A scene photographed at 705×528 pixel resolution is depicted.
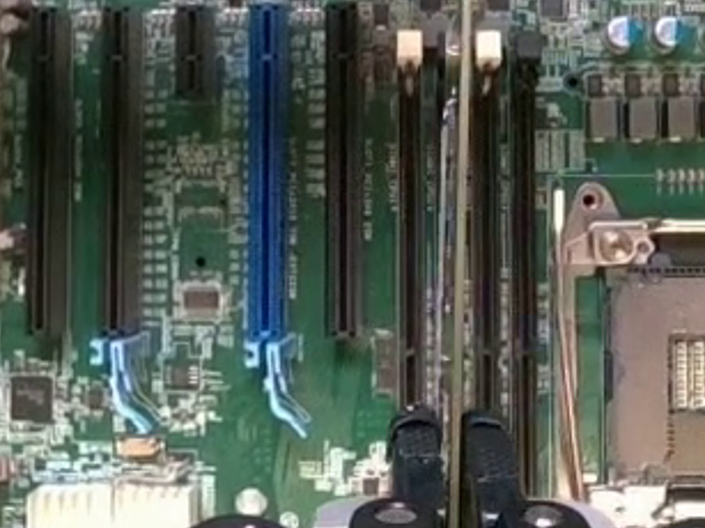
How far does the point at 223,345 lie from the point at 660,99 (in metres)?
0.14

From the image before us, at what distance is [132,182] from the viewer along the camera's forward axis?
25.0 centimetres

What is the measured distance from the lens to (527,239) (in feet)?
0.80

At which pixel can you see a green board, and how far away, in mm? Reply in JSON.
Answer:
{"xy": [212, 260], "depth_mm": 253}

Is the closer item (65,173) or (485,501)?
(485,501)

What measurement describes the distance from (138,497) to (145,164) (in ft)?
0.30

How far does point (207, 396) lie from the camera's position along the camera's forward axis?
0.25 metres

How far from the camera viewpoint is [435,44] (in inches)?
9.53

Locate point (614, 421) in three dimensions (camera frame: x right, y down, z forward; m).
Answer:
(0.070, 0.042, 0.246)

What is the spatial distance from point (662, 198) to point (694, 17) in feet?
0.17

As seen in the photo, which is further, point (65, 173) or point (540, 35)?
point (65, 173)

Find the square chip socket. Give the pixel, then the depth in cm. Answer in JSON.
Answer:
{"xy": [683, 352], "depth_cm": 24.4}

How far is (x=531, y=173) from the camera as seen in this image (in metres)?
0.24

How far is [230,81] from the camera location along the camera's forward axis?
250 millimetres

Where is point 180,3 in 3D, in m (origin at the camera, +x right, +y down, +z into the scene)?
(-0.048, -0.073, 0.249)

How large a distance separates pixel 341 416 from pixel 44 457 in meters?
0.08

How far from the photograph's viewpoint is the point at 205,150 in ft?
0.82

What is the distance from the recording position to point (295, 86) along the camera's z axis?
0.25 metres

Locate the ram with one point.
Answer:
(460,191)
